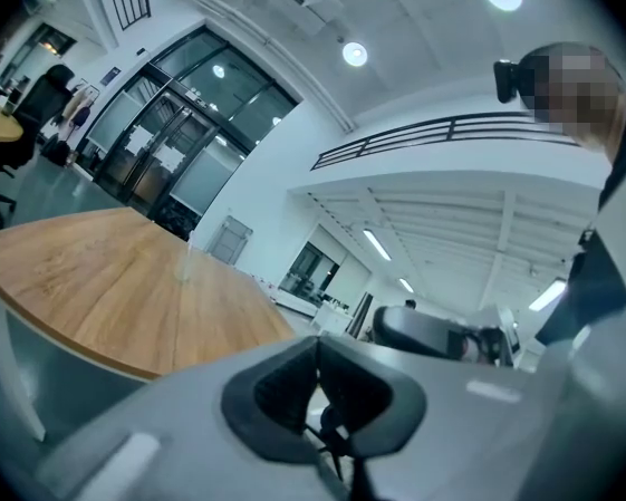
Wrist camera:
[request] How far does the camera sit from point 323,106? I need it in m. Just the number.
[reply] 3.33
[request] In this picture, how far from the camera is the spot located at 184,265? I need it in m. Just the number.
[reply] 0.49
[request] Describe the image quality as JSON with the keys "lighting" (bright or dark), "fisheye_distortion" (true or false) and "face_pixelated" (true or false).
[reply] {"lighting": "bright", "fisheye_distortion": true, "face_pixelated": true}
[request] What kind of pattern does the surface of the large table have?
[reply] Brown wood grain
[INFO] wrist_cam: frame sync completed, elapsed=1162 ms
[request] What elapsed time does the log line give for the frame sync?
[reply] 1162 ms
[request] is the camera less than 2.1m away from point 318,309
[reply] no
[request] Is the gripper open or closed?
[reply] Closed, with its tips together
